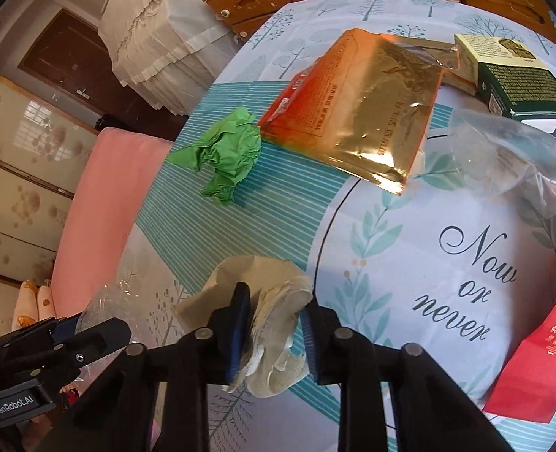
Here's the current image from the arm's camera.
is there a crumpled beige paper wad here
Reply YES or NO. YES
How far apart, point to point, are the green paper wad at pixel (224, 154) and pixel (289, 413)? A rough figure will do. 0.19 m
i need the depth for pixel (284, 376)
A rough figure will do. 0.11 m
